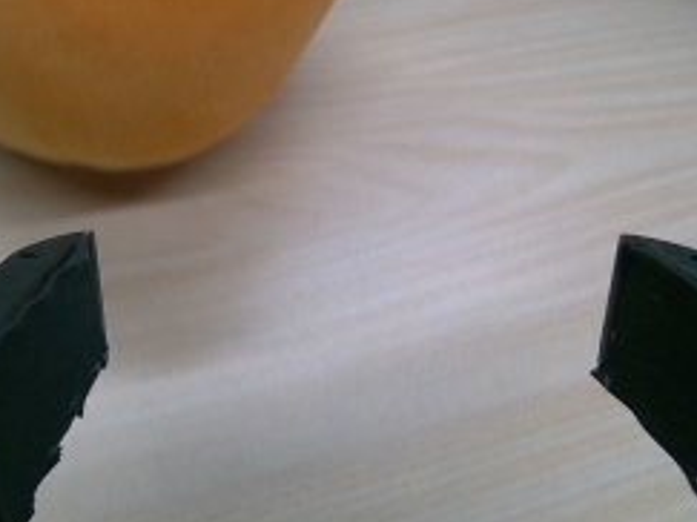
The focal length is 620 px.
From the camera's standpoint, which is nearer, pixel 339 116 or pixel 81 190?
pixel 81 190

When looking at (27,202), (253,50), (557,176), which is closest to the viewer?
(253,50)

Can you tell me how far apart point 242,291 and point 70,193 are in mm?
61

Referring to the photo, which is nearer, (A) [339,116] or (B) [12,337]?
(B) [12,337]

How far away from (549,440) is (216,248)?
0.104 meters

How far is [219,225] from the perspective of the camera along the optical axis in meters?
0.184

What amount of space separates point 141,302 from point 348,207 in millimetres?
70

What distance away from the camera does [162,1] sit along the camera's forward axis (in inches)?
4.75

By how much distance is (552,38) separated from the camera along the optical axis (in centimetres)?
26.8

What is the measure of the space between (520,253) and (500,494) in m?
0.075

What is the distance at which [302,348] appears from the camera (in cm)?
16.8

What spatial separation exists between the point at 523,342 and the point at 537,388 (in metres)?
0.014

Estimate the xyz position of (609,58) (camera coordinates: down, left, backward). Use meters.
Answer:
(-0.085, -0.109, -0.267)

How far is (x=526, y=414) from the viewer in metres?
0.170

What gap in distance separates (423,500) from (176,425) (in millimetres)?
62

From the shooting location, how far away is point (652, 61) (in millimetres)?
272

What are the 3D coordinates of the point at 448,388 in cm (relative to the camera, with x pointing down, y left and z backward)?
(3.4, -2.6, -16.9)

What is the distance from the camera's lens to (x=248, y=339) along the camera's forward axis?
166 millimetres

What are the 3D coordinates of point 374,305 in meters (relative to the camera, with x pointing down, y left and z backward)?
(0.012, -0.007, -0.179)

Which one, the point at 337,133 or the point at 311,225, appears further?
the point at 337,133

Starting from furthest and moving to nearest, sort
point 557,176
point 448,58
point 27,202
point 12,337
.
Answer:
point 448,58 → point 557,176 → point 27,202 → point 12,337

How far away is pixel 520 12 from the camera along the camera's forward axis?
27.6cm

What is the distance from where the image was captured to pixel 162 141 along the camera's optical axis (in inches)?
6.03
